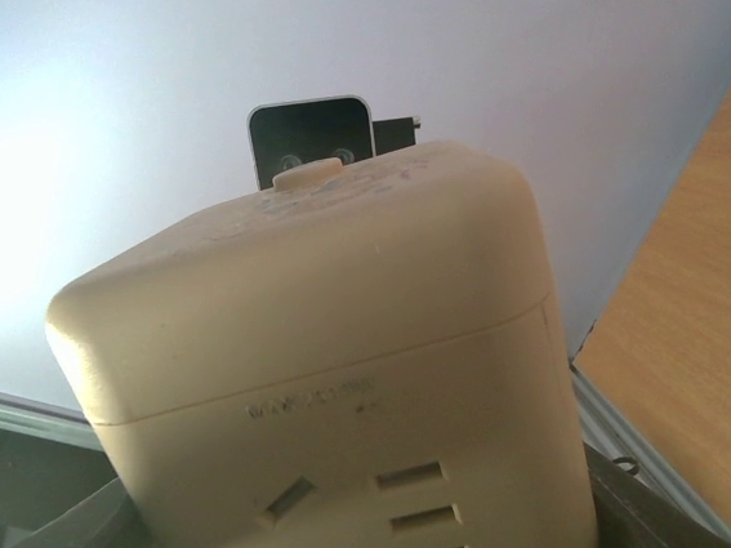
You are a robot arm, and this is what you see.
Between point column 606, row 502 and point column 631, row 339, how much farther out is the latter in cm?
50.4 centimetres
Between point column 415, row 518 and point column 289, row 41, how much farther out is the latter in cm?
48.2 centimetres
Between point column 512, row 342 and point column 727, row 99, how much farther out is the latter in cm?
49.3 centimetres
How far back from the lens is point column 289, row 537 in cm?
6.4 centimetres
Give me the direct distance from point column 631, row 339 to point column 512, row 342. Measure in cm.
59.6 centimetres
